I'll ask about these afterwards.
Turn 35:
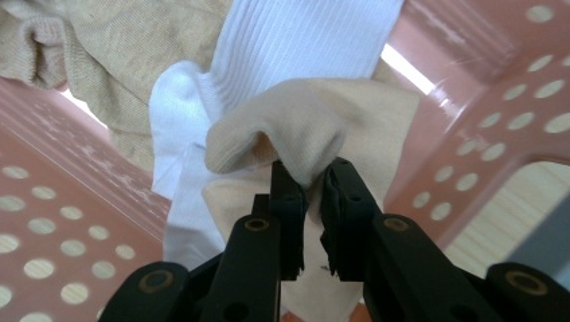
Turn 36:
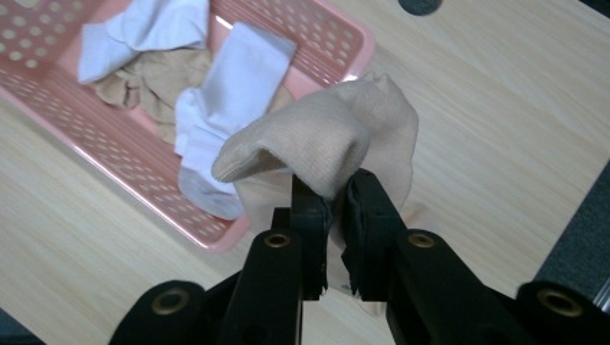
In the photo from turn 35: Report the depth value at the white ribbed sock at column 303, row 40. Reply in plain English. The camera is separated from the white ribbed sock at column 303, row 40 by 13 cm.
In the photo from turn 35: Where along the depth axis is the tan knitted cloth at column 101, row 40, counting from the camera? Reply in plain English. From the lens, the tan knitted cloth at column 101, row 40 is about 12 cm away.
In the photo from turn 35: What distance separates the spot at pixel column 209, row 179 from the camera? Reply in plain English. The camera depth at the spot at pixel column 209, row 179 is 13 cm.
